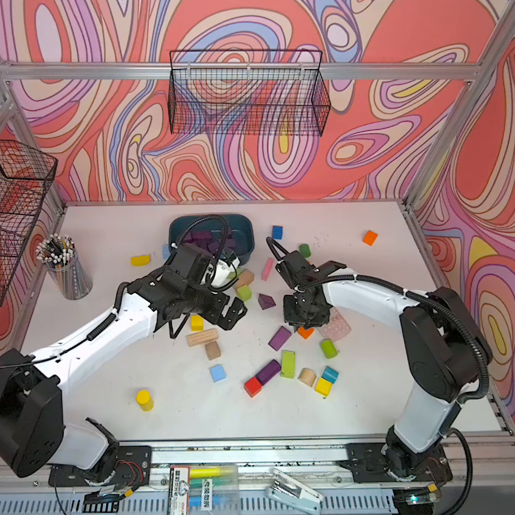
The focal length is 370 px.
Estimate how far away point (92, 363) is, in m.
0.477
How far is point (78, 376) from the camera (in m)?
0.457
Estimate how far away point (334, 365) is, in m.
0.882
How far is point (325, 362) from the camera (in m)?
0.889
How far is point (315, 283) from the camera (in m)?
0.678
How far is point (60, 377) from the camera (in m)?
0.436
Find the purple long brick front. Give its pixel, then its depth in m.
(273, 367), 0.861 m
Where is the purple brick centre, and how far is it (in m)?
(282, 335), 0.926 m
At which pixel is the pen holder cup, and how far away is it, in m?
(58, 254), 0.867 m
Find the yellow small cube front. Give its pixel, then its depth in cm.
(323, 387), 84.6 cm
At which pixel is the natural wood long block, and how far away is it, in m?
(210, 335), 0.921 m
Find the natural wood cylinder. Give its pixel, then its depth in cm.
(307, 375), 86.1 cm
